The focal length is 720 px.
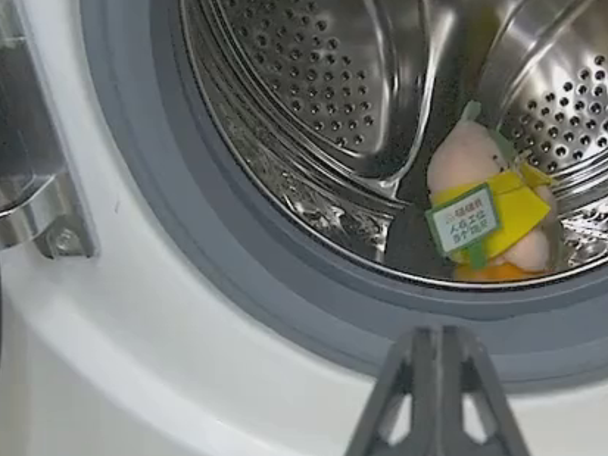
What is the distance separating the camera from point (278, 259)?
387 mm

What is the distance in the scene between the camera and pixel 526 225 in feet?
1.660

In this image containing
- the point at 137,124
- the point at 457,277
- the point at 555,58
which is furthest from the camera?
the point at 555,58

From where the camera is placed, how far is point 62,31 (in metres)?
0.325

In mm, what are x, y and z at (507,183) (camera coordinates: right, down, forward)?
(144, -33, 513)

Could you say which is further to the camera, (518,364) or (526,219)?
(526,219)

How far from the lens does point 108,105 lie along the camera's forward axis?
1.097ft

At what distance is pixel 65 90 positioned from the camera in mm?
336

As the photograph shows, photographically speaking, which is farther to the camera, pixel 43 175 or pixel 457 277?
pixel 457 277

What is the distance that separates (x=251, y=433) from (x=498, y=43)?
43.9cm

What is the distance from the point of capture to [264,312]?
14.63 inches

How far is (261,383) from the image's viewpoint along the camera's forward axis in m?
0.397

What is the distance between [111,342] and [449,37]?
1.410 ft

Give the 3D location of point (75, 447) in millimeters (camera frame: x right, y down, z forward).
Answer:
(-123, 121, 412)

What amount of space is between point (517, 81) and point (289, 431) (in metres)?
0.429

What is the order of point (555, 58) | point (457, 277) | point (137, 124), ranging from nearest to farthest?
point (137, 124) → point (457, 277) → point (555, 58)

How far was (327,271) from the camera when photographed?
0.433m

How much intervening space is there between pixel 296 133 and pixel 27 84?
1.269 feet

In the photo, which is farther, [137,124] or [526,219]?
[526,219]

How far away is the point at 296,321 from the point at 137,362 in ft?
0.299

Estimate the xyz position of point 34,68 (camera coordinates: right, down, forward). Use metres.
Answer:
(-0.107, -0.064, 0.328)

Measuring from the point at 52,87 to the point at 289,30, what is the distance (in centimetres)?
38.1

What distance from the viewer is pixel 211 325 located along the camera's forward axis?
38.5cm
